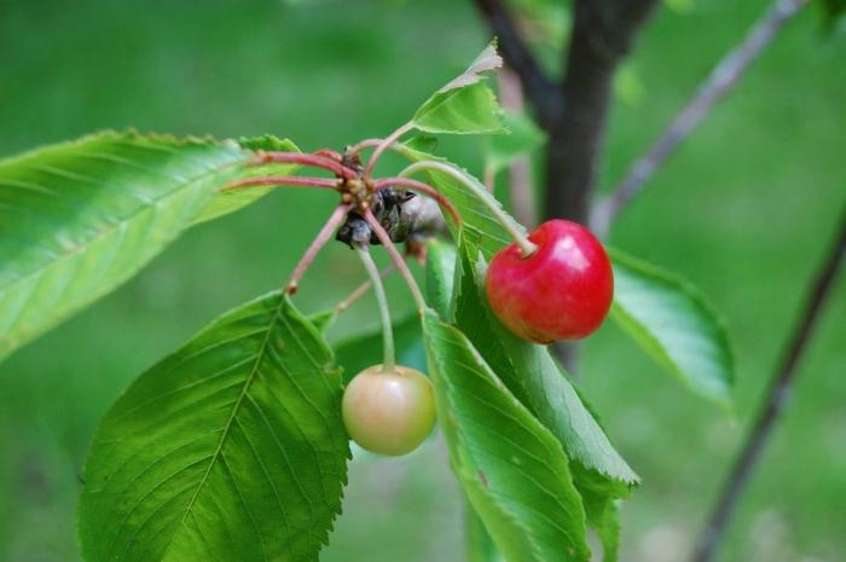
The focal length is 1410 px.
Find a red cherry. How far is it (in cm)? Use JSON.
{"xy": [552, 284], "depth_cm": 23.3}
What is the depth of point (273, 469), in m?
0.247
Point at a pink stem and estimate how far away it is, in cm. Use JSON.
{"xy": [282, 183], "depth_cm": 24.5}
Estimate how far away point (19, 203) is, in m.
0.215
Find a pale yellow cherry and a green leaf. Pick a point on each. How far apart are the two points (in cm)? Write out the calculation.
Pale yellow cherry: at (389, 409), depth ≈ 23.9 cm
Green leaf: at (546, 400), depth ≈ 24.6 cm
Offset in the image plane ≈ 2.7 cm
Depth offset = 24.6 − 23.9 = 0.7 cm
Straight-line distance = √(offset in the image plane² + depth offset²) = √(2.7² + 0.7²) = 2.8 cm
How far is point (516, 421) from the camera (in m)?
0.231
